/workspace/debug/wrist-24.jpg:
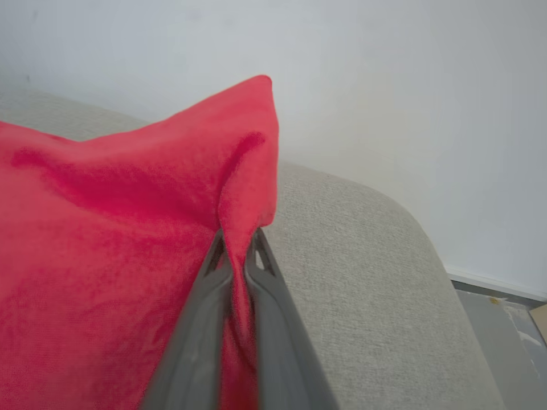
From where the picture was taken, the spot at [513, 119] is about 16.0 inches away.
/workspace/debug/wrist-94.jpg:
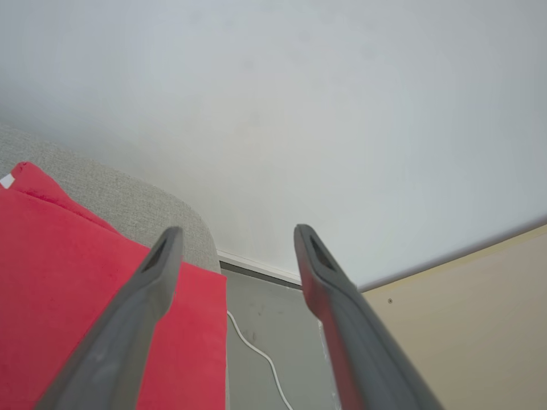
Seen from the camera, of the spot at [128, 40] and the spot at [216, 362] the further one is the spot at [128, 40].
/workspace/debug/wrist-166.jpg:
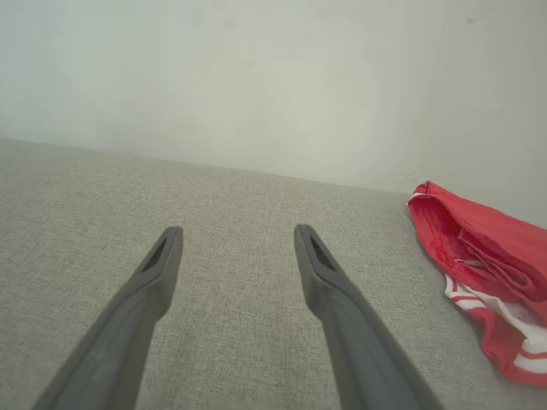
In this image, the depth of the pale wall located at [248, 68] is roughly 17.8 inches.
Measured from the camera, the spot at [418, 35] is 16.5 inches away.
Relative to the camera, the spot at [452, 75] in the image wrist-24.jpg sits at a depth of 14.5 inches.
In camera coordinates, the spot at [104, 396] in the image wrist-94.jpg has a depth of 2.0 inches.
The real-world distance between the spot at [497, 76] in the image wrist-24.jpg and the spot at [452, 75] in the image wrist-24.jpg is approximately 2.2 inches.
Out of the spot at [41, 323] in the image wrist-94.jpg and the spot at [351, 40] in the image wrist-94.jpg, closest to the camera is the spot at [41, 323] in the image wrist-94.jpg.
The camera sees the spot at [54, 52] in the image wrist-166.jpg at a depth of 17.8 inches.
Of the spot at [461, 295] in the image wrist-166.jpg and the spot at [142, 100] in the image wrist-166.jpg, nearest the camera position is the spot at [461, 295] in the image wrist-166.jpg.
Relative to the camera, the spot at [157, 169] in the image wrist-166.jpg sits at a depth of 12.6 inches.
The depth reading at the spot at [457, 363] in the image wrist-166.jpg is 6.6 inches.
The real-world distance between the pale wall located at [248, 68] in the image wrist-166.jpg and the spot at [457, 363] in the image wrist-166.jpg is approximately 17.6 inches.
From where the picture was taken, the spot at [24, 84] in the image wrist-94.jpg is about 11.5 inches away.
